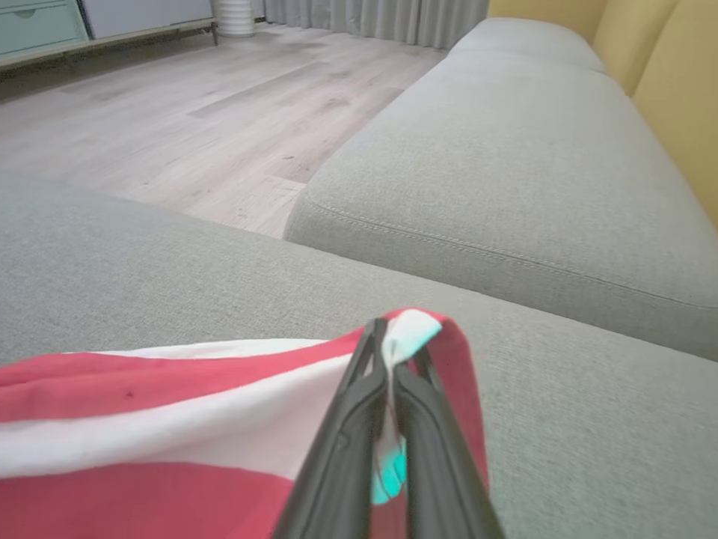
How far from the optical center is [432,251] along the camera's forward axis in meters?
0.409

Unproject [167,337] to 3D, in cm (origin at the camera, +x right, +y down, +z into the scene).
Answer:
(-11.2, 4.1, 22.2)

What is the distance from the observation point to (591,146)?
0.560 meters

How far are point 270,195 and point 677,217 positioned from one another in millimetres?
976

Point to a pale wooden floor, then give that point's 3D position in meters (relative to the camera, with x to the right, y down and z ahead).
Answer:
(206, 97), at (-0.700, -0.787, 1.800)

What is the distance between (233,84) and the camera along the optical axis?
199.3 centimetres

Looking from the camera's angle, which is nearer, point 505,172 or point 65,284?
point 65,284

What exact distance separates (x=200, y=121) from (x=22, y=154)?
596mm

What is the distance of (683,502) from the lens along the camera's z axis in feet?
0.508

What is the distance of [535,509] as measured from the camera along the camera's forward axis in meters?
0.151

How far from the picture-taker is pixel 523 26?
172.1 centimetres

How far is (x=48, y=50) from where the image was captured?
5.722ft

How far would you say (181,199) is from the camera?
1100 mm

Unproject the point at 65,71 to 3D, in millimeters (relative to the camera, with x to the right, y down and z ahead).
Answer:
(-1542, -1040, 2061)

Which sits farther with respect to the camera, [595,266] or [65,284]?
[595,266]

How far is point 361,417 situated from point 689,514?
198 millimetres

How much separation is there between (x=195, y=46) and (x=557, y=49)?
2.340 meters

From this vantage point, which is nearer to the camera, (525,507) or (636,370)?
(525,507)
